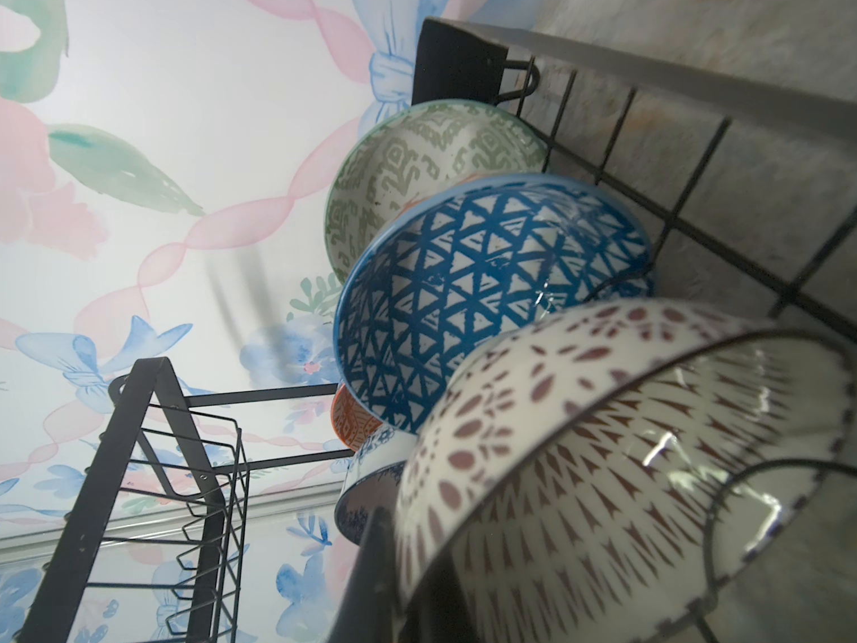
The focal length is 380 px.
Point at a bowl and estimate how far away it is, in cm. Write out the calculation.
Pixel: (444, 141)
Opposite edges: (325, 222), (513, 116)
Size in the image = √((513 - 325)² + (222 - 116)²) = 216 px
True size ≈ 9.7 cm
Distance = focal length · true size / size in the image = 380 · 9.7 / 216 = 17.1 cm
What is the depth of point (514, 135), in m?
0.17
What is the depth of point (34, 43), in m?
0.20
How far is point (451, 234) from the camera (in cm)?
16.8
